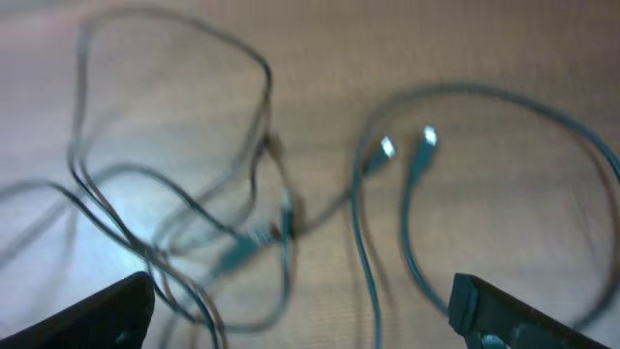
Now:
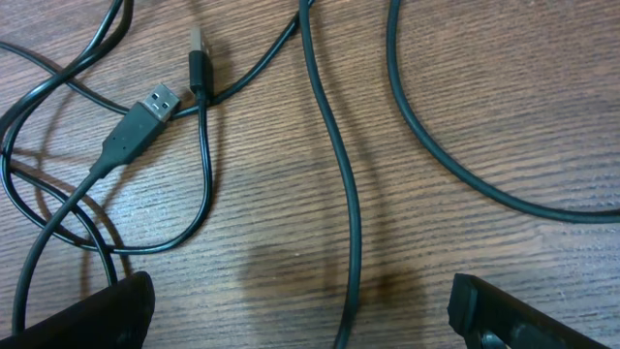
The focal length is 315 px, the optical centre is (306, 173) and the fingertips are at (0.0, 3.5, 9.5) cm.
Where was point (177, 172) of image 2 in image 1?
[264, 280]
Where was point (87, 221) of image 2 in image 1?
[201, 304]
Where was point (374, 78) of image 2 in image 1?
[393, 236]
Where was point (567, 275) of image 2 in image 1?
out of view
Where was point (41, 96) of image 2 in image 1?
[180, 218]
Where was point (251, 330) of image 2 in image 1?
out of view
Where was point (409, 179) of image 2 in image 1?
[410, 303]
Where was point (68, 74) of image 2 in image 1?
[196, 204]
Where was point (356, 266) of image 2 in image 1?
out of view
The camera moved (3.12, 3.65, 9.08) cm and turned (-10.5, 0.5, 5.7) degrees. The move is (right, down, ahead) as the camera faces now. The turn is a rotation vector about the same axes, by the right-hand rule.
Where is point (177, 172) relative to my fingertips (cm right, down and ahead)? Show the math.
In image 1: (264, 280)
Lens distortion: small
Corrected for the turn = (264, 280) rotated by (10.5, -0.5, -5.7) degrees = (271, 222)
Shift in x = 271 - 177 = 94 px
Pixels from centre = 271 - 306 = -35 px
Depth = (focal length * move right - pixels from centre * move ahead) / shift = (315 * 3.12 - (-35) * 9.08) / 94 = (982.8 - (-317.8)) / 94 = 1300.6 / 94 = 13.8 cm
Right of the camera = (x - centre x) * depth / focal length = (177 - 306) * 13.8 / 315 = -5.7 cm
Down from the camera = (y - centre y) * depth / focal length = (172 - 173) * 13.8 / 315 = 0.0 cm
Offset = (right, down, depth) - fingertips = (-5.7, 0.0, 13.8) - (0.0, 3.5, 9.5) = (-5.7, -3.5, 4.3) cm
Would the fingertips close on that exact spot? no
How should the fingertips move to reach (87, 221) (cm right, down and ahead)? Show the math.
In image 1: (201, 304)
Lens distortion: small
Corrected for the turn = (201, 304) rotated by (10.5, -0.5, -5.7) degrees = (214, 250)
Shift in x = 214 - 87 = 127 px
Pixels from centre = 214 - 306 = -92 px
Depth = (focal length * move right - pixels from centre * move ahead) / shift = (315 * 3.12 - (-92) * 9.08) / 127 = (982.8 - (-835.36)) / 127 = 1818.16 / 127 = 14.3 cm
Right of the camera: about -10.1 cm
Down from the camera: about 2.2 cm
Offset = (right, down, depth) - fingertips = (-10.1, 2.2, 14.3) - (0.0, 3.5, 9.5) = (-10.1, -1.3, 4.8) cm
Would the fingertips close on that exact spot? no
